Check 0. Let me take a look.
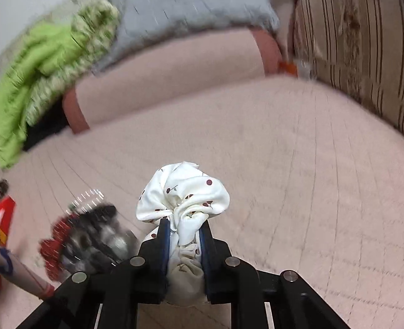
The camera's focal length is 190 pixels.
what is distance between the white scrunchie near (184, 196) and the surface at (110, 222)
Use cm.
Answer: My estimate is 15.0 cm.
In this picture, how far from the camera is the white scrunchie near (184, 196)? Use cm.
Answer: 11.3 cm, roughly.
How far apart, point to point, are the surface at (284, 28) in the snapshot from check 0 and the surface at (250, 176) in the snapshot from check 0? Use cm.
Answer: roughly 60.6 cm
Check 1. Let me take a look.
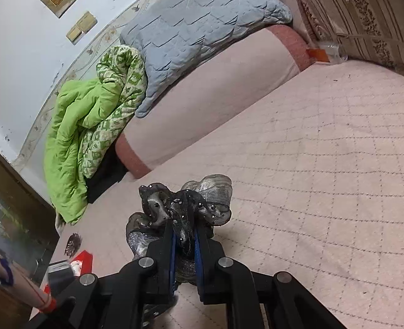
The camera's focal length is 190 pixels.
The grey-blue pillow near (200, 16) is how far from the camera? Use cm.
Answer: About 50.3 cm from the camera.
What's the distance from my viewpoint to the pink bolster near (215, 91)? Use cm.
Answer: Depth: 55.5 cm.
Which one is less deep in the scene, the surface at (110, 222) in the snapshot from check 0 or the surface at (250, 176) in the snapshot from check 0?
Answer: It's the surface at (110, 222) in the snapshot from check 0.
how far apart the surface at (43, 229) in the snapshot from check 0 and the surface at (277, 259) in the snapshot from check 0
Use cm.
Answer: Approximately 36.0 cm.
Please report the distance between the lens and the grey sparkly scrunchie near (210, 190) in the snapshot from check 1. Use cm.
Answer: I'd estimate 14.0 cm.
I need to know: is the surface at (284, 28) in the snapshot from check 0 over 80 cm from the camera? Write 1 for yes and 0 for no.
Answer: 0
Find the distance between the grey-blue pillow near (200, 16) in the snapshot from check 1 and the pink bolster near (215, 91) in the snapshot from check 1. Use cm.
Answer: It's about 28.4 cm.
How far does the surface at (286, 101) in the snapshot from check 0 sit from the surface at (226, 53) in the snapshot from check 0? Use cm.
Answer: Looks like 26.8 cm.
